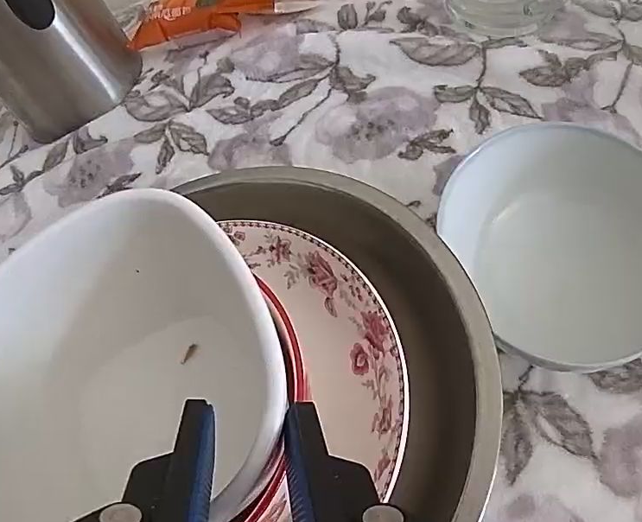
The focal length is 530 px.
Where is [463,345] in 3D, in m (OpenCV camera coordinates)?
(0.048, 0.028, 0.173)

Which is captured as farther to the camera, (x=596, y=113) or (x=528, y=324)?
(x=596, y=113)

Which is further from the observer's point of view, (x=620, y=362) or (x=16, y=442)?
(x=620, y=362)

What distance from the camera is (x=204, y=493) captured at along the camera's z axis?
0.284 feet

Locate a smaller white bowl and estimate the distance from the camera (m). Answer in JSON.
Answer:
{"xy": [567, 245], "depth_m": 0.225}

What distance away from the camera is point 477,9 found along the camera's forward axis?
0.335 metres

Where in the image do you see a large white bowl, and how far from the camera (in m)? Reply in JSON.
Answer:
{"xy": [99, 341], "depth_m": 0.161}

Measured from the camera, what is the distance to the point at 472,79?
319 mm

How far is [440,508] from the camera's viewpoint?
0.484 feet

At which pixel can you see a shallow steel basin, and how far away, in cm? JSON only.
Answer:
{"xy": [455, 359], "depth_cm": 17.3}

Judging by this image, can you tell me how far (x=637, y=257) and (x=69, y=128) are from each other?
41.6 centimetres

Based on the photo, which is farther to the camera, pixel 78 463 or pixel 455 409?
pixel 455 409

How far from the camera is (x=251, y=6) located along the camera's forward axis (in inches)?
15.39

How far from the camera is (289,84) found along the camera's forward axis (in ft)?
1.174

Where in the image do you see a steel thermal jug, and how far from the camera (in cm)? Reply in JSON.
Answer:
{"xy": [10, 3], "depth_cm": 27.0}

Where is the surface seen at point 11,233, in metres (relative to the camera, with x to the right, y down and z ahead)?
(-0.236, -0.023, 0.359)

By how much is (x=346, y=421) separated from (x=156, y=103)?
11.35 inches

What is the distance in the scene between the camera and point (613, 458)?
0.190 metres

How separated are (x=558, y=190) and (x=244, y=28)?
292mm

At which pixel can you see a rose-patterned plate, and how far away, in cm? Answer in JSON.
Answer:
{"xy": [368, 350], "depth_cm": 19.8}

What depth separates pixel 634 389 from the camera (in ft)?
0.665
